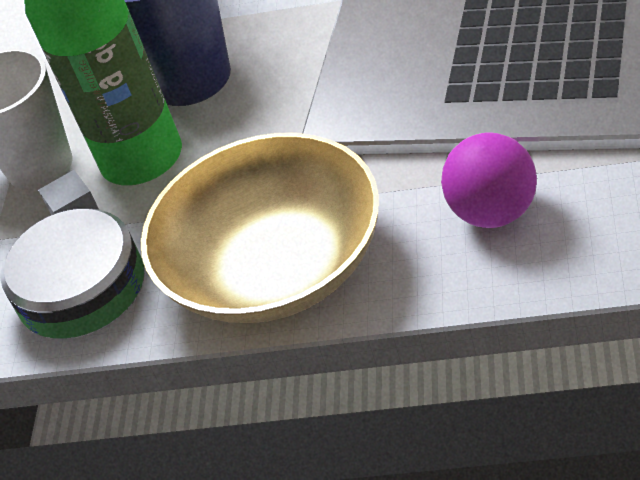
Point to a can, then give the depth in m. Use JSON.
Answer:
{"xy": [73, 273], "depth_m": 0.865}

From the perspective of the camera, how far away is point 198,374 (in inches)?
33.65

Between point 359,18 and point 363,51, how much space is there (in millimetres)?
37

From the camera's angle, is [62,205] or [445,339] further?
[62,205]

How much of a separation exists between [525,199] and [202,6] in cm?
26.7

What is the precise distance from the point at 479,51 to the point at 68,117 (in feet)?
0.984

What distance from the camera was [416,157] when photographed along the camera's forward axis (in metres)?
0.916

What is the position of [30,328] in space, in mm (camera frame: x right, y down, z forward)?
(-179, 55, 879)

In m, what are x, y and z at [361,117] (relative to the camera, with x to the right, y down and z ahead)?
(0.027, -0.081, 0.936)

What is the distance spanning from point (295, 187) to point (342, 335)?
119mm

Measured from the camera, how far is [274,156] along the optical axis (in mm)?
902

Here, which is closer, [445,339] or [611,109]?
[445,339]

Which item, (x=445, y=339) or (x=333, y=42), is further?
(x=333, y=42)

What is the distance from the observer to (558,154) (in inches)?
34.99

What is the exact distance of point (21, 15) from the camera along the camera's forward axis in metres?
1.129

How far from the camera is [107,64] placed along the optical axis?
0.888 metres

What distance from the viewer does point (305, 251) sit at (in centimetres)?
87.6

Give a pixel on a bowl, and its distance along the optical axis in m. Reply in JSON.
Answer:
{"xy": [261, 227], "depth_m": 0.899}

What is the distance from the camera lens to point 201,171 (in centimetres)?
89.8
